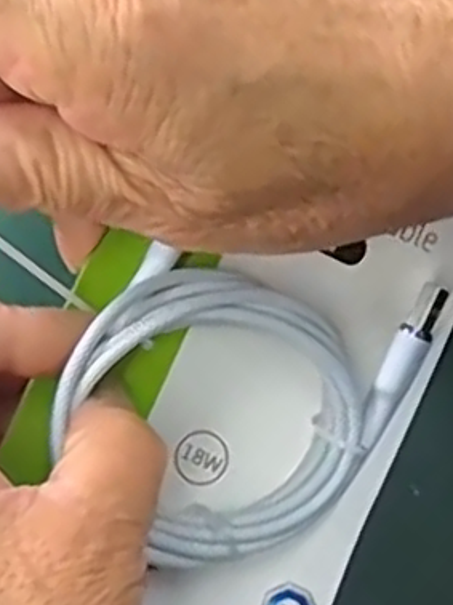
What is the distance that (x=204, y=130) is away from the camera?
170 millimetres

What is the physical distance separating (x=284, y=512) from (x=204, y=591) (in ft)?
0.107

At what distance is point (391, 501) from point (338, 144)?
14.3cm

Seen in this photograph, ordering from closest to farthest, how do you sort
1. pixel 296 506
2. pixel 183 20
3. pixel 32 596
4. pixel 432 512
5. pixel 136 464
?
pixel 183 20
pixel 32 596
pixel 136 464
pixel 296 506
pixel 432 512

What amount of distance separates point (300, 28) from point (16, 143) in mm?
60

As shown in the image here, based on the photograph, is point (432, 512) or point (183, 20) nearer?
point (183, 20)

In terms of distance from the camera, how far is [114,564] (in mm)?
195

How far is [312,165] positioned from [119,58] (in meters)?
0.045

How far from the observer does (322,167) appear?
0.606ft

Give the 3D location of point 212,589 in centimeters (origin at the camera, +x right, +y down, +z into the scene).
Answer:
(-0.4, 7.8, 25.7)

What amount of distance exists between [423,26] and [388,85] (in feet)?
0.074

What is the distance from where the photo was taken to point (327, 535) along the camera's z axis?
10.41 inches

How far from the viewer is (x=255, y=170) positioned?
178 millimetres

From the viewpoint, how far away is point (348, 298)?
25.7 centimetres

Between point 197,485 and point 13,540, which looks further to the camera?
point 197,485

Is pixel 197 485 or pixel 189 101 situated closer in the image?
pixel 189 101

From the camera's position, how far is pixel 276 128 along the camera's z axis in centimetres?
17.5

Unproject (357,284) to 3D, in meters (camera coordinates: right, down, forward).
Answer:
(0.036, -0.005, 0.258)

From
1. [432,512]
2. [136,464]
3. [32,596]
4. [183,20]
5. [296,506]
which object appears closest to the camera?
[183,20]

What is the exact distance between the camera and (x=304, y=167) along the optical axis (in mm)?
182

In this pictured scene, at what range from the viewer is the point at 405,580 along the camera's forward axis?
0.284 metres

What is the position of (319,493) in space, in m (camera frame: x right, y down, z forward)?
(0.024, 0.050, 0.249)

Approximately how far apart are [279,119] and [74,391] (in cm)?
9.2
